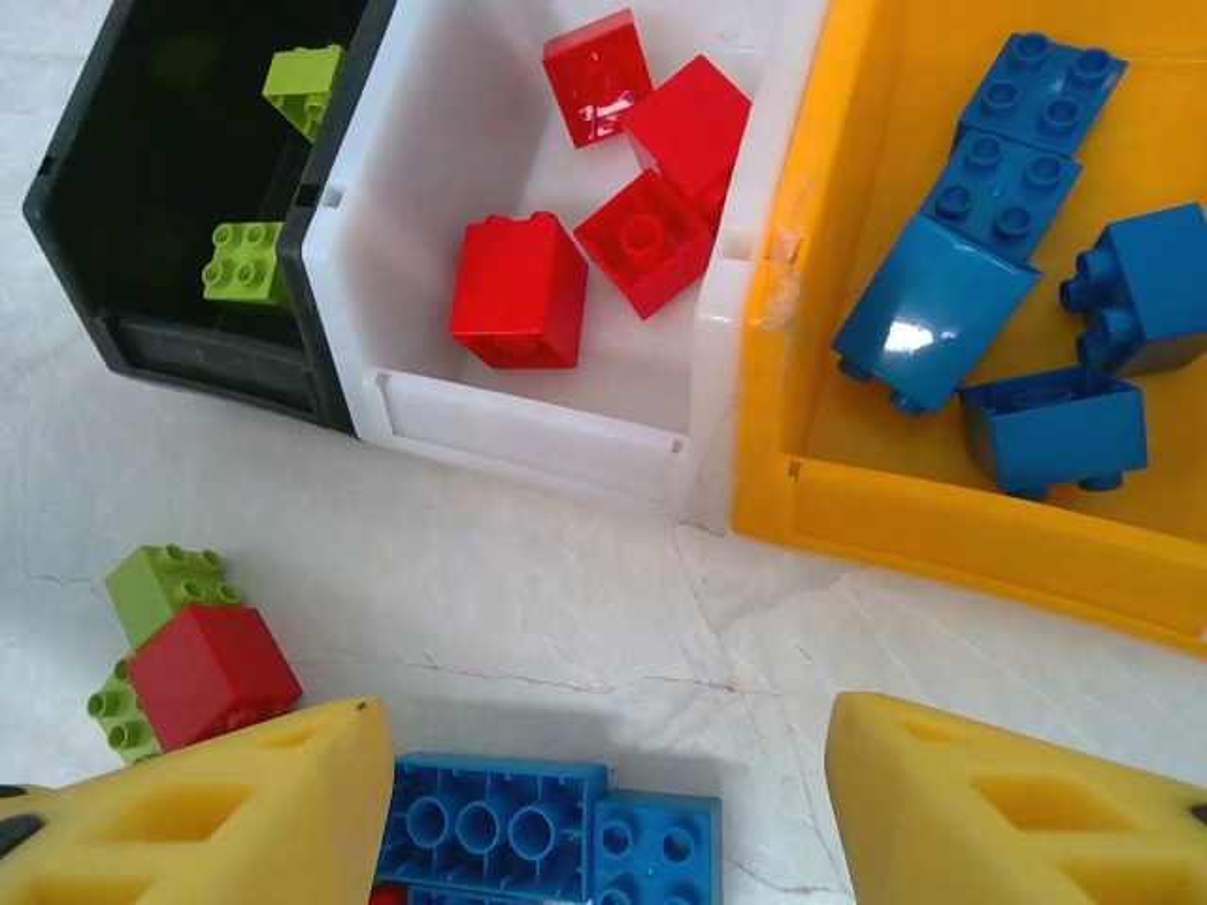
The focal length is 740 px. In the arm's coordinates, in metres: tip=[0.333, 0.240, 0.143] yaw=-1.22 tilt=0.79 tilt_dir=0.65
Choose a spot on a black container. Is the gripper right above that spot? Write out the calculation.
Black container: pixel (170, 149)
Going straight down, the gripper lands at: (736, 701)
Error right in the image ≈ -0.187 m
Error up in the image ≈ 0.195 m
Image right, in the arm's axes = (cos(yaw), sin(yaw)) = (cos(-1.22), sin(-1.22)) = (0.344, -0.939)
Image up, in the arm's axes = (-sin(yaw), cos(yaw)) = (0.939, 0.344)
Move = error right · image right + error up · image up = -0.187 · (0.344, -0.939) + 0.195 · (0.939, 0.344) = (0.119, 0.243) m
New position = tip + move = (0.333, 0.240) + (0.119, 0.243) = (0.452, 0.483) m
Distance to move = √(0.119² + 0.243²) = 0.271 m
Lined up (within 0.02 m)? 0.271 ≥ 0.02, so no
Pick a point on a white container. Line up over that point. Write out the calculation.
White container: pixel (459, 140)
Going straight down, the gripper lands at: (736, 701)
Error right in the image ≈ -0.069 m
Error up in the image ≈ 0.168 m
Image right, in the arm's axes = (cos(yaw), sin(yaw)) = (cos(-1.22), sin(-1.22)) = (0.344, -0.939)
Image up, in the arm's axes = (-sin(yaw), cos(yaw)) = (0.939, 0.344)
Move = error right · image right + error up · image up = -0.069 · (0.344, -0.939) + 0.168 · (0.939, 0.344) = (0.134, 0.123) m
New position = tip + move = (0.333, 0.240) + (0.134, 0.123) = (0.467, 0.363) m
Distance to move = √(0.134² + 0.123²) = 0.182 m
Lined up already (within 0.02 m)? 0.182 ≥ 0.02, so no
